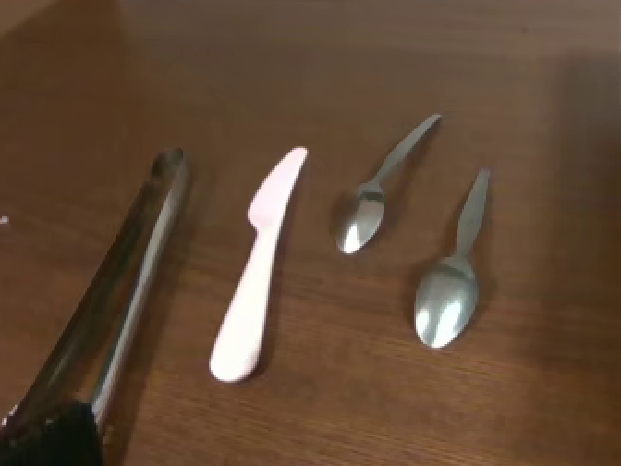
Which is at a greater distance from the camera, the surface at (121, 150) or the surface at (586, 213)?
(A) the surface at (586, 213)
(B) the surface at (121, 150)
Answer: B
Which is at a greater distance from the camera, the surface at (529, 413) or the surface at (135, 259)?
(A) the surface at (529, 413)
(B) the surface at (135, 259)
Answer: B
Which is at a greater distance from the camera, the surface at (339, 452) or the surface at (24, 208)?
(A) the surface at (339, 452)
(B) the surface at (24, 208)
Answer: B
